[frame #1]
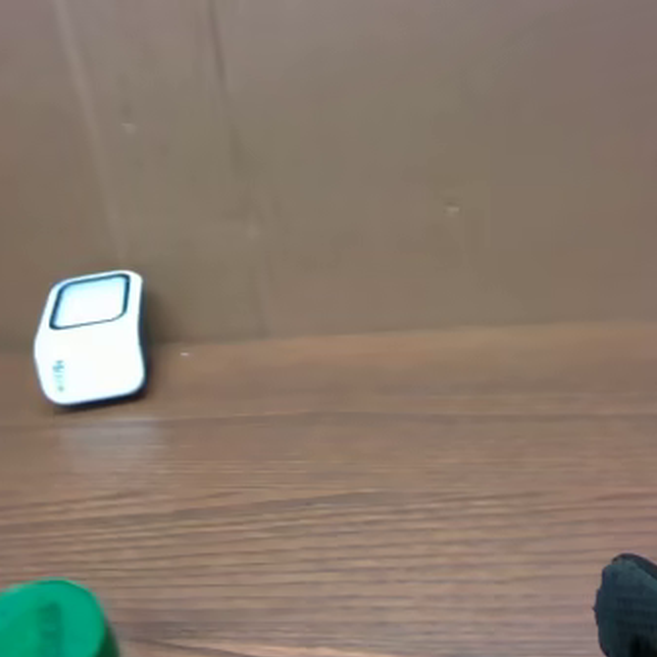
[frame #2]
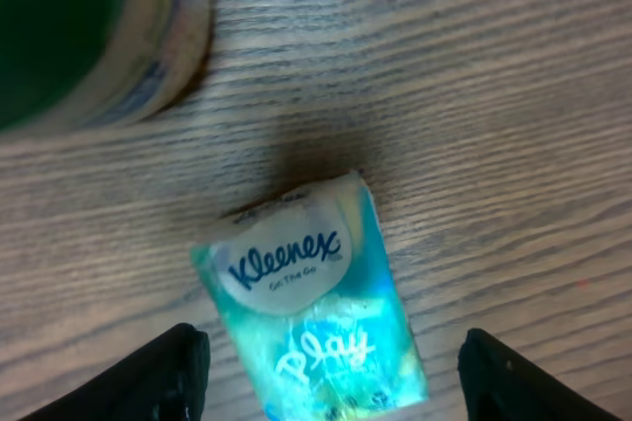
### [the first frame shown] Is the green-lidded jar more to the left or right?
left

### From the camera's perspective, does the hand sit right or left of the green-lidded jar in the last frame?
right

